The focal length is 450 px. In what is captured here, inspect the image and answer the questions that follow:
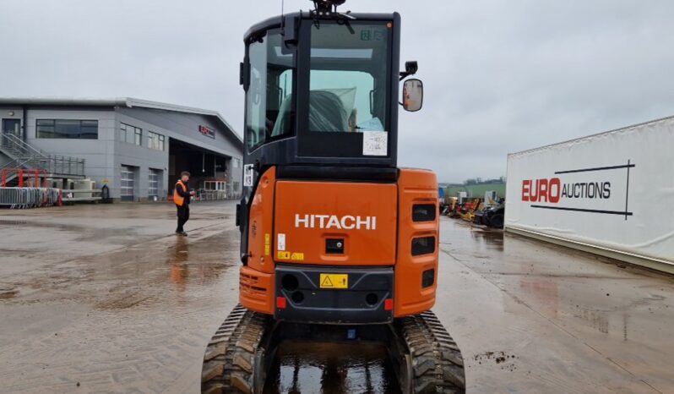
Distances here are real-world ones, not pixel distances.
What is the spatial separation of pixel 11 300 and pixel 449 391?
5959mm

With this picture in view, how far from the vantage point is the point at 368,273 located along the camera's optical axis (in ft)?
10.1

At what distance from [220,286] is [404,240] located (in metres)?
4.74

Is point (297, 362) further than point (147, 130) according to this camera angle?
No

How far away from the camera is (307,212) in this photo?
10.0ft

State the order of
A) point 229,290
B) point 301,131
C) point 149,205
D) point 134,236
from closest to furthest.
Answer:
1. point 301,131
2. point 229,290
3. point 134,236
4. point 149,205

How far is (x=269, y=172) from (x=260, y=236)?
0.46 metres

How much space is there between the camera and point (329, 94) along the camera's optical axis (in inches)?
125

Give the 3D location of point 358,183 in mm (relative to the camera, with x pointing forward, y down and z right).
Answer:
(3082, -90, 149)

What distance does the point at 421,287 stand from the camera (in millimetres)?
3277

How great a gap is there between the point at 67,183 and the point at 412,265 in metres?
32.6

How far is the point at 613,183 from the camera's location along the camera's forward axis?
35.2ft

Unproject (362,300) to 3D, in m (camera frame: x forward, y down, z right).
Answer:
(3.10, 0.72, 0.18)

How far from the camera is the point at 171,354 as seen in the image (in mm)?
4250

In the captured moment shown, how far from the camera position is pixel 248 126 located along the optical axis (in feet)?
12.2

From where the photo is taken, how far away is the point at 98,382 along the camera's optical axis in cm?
363

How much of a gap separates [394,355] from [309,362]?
990 millimetres

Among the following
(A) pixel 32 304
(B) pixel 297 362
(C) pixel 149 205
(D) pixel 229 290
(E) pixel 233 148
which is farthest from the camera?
(E) pixel 233 148

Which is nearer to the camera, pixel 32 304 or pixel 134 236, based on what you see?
pixel 32 304

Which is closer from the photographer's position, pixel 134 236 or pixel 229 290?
pixel 229 290

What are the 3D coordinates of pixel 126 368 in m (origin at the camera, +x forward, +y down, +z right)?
(3.92, 1.50, -1.85)

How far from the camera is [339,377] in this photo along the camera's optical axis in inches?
155

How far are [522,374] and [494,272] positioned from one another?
5.17 m
